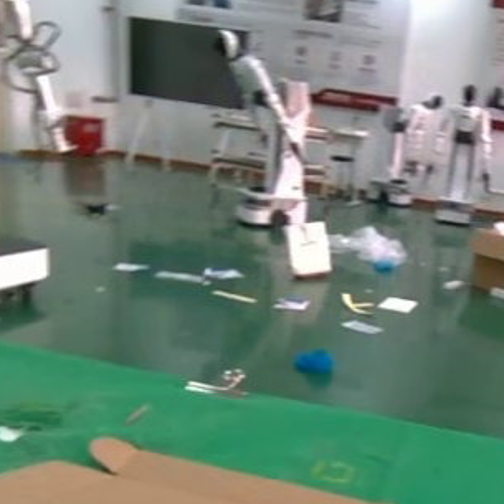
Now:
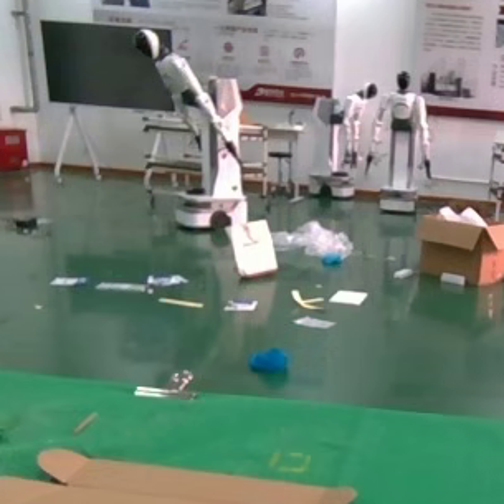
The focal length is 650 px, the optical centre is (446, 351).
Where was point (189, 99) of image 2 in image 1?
[259, 100]
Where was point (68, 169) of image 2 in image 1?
[140, 159]
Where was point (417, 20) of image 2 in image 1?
[487, 35]
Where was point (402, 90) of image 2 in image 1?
[467, 102]
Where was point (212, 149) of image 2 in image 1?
[277, 149]
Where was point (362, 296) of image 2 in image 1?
[411, 304]
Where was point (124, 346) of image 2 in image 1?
[177, 334]
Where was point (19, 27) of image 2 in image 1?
[107, 21]
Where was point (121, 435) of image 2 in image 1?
[171, 429]
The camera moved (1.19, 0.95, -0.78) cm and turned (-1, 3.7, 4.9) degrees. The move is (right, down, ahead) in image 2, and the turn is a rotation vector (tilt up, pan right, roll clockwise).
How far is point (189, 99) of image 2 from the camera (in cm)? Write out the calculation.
In image 1: (259, 100)
Lens distortion: small
Without the rotation = (259, 100) rotated by (1, -3.7, -4.9) degrees = (189, 100)
Disparity in y = 100 - 99 = 1 px, too small to triangulate
Estimated depth ~ 465.8 cm
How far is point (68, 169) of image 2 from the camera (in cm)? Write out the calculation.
In image 1: (140, 159)
Lens distortion: too large to triangulate
Estimated depth ~ 657.3 cm
